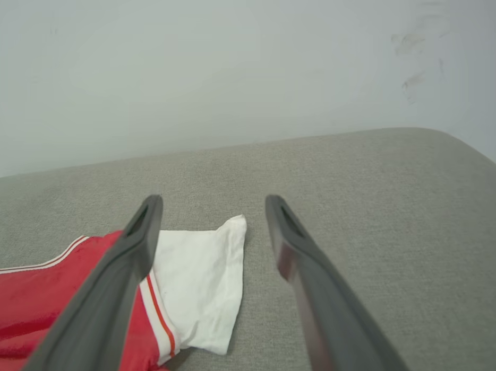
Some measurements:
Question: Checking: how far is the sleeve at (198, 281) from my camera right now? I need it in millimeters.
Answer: 253

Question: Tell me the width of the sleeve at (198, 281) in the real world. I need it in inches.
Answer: 3.5

